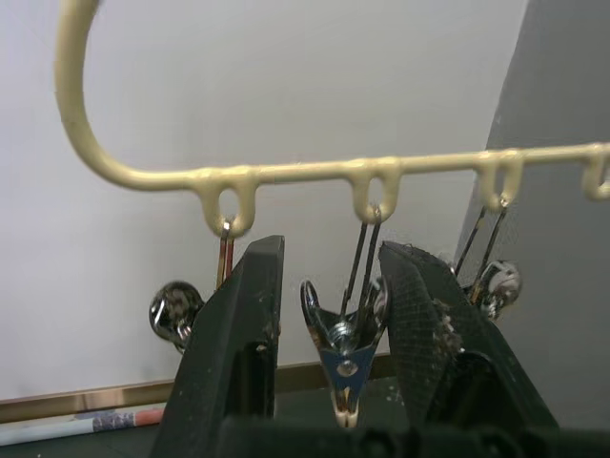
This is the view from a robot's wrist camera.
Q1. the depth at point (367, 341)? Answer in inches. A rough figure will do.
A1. 4 in

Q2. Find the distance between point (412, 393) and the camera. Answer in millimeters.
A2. 71 mm

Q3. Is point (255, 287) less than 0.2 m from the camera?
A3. yes

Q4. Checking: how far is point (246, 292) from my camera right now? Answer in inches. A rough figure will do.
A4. 3 in

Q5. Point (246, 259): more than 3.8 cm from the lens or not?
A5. yes

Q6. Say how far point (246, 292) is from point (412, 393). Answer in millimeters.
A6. 37 mm

